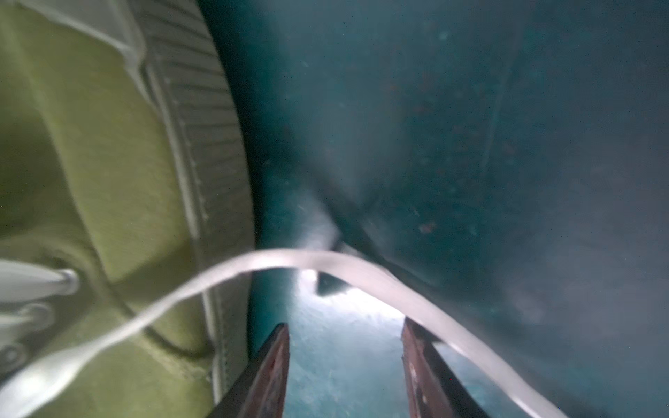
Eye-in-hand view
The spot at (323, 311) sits 11.2 cm from the camera.
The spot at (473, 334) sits 9.0 cm from the camera.
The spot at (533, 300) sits 7.9 cm from the camera.
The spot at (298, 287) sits 11.2 cm from the camera.
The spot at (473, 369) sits 9.4 cm from the camera.
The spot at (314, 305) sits 11.2 cm from the camera.
